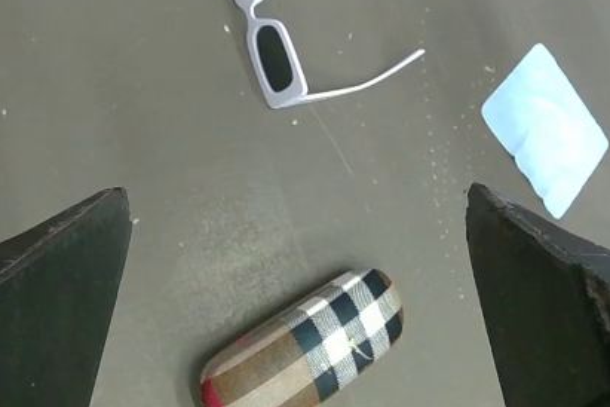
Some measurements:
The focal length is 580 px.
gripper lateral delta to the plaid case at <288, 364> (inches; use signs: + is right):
-0.1
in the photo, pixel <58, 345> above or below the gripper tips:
below
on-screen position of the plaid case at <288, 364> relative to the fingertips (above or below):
below
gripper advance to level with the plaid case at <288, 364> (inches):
1.6
